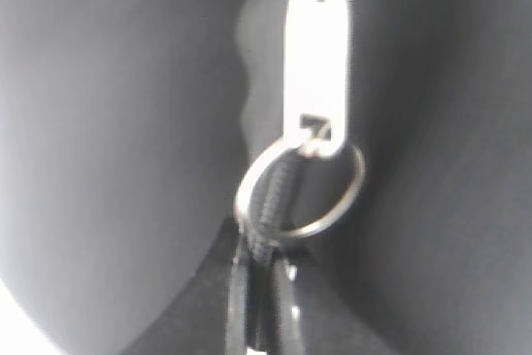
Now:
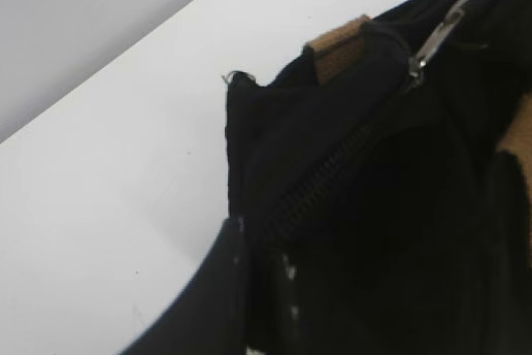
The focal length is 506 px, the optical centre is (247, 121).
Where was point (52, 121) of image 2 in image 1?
out of view
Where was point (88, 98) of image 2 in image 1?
out of view
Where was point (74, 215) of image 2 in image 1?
out of view
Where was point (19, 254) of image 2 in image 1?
out of view
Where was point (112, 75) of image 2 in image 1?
out of view
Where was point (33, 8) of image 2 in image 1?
out of view
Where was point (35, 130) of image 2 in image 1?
out of view
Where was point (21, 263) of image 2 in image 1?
out of view
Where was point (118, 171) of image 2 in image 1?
out of view
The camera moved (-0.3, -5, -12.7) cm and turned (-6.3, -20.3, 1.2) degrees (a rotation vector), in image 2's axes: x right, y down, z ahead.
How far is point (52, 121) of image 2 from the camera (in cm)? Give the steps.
In image 1: out of view, so can't triangulate
Estimated depth ≈ 43.1 cm
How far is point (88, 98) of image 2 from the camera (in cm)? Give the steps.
In image 1: out of view, so can't triangulate
Estimated depth ≈ 44.2 cm
